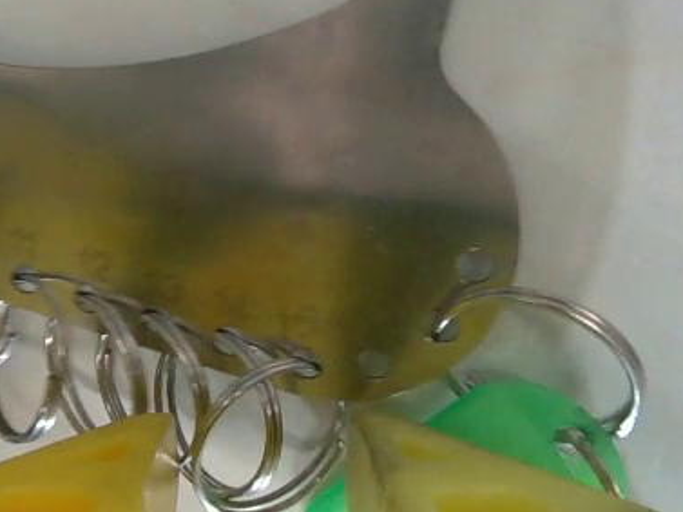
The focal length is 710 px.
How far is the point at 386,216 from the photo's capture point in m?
0.09

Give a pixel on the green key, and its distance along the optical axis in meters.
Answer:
(493, 422), 0.088 meters

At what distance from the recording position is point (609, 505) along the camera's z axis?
2.86 inches

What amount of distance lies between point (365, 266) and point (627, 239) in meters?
0.03

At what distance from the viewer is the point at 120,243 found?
0.318 ft

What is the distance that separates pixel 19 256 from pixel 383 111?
0.06 m

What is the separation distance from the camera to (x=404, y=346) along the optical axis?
0.10m

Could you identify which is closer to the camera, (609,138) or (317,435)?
(609,138)

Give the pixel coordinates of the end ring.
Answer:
[584,350]

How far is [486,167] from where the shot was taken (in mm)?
84

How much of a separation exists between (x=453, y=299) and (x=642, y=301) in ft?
0.07

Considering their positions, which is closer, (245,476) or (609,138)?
(609,138)

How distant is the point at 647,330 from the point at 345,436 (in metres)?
0.04

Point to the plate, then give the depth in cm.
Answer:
(276, 214), 9.1 cm

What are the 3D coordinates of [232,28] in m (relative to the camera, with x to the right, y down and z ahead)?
(-0.013, -0.028, 0.083)

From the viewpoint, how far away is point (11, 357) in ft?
0.35

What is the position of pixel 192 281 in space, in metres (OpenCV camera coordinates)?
(-0.020, 0.003, 0.097)

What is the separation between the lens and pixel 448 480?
0.08 meters

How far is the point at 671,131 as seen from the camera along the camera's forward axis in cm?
8.0
